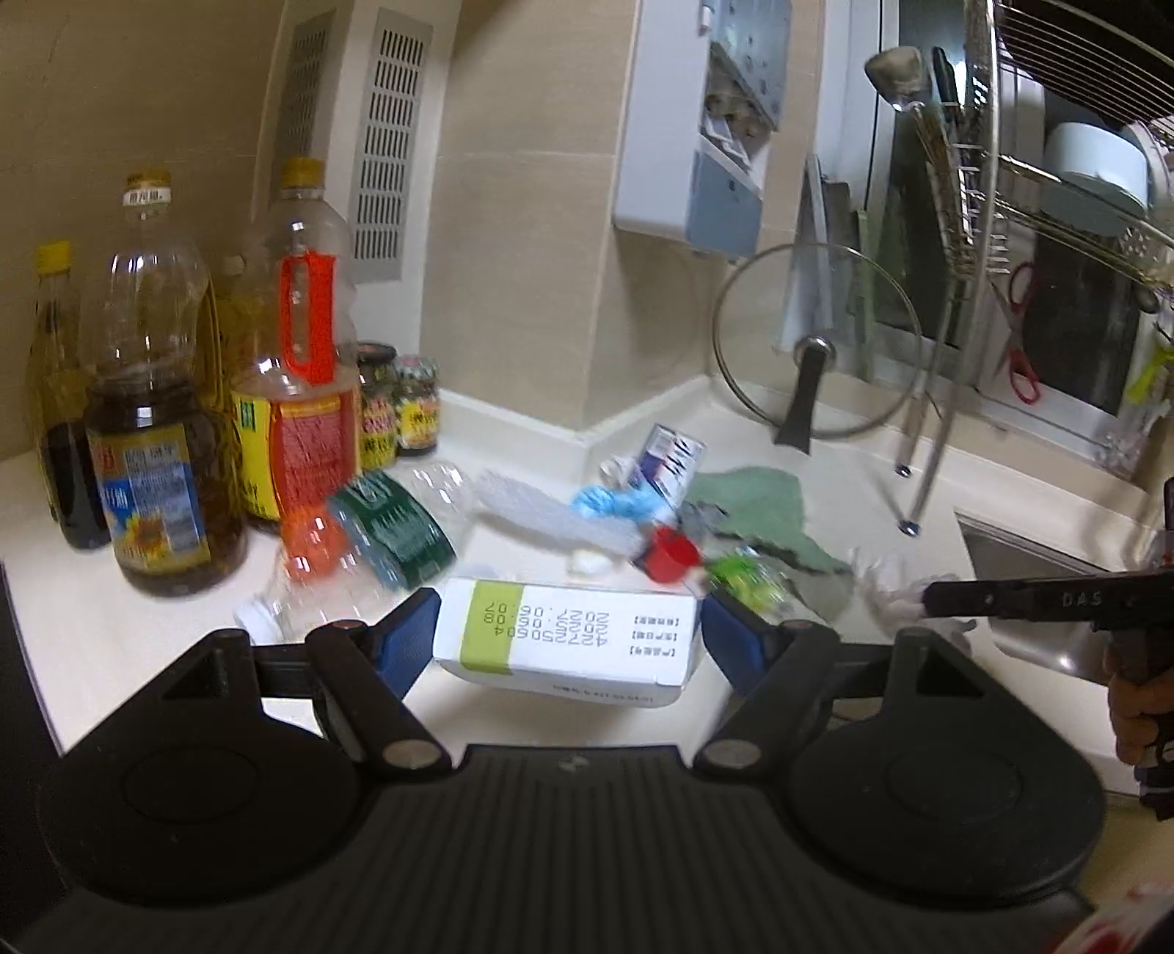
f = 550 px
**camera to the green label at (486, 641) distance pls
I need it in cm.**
about 13.4 cm

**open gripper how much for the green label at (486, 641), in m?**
about 0.013 m

